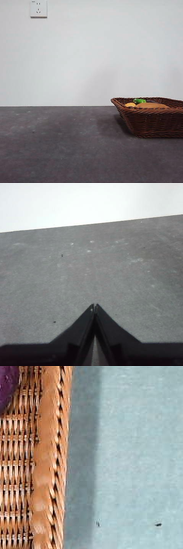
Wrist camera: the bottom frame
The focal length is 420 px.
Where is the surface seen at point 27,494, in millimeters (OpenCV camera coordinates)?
(-57, 33, 376)

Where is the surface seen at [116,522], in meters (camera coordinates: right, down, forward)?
(0.022, 0.058, 0.381)

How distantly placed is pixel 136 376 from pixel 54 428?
0.355 ft

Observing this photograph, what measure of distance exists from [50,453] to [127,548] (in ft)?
0.38

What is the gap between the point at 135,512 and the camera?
1.251 ft

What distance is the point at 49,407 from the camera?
0.34 m

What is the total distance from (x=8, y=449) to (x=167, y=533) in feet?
0.52

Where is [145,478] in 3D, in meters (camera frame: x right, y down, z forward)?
(0.048, 0.019, 0.385)

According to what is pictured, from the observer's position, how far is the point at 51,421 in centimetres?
33.4

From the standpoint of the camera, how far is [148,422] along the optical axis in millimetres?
391

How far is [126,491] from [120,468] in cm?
2.1

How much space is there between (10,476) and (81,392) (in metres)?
0.10

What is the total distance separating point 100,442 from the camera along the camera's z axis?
390 millimetres

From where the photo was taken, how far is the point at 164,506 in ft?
1.25

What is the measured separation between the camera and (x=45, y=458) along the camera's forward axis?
0.34m

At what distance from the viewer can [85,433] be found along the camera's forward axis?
391 millimetres

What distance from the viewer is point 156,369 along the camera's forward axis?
39.7cm

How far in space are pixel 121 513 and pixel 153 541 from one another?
37 millimetres
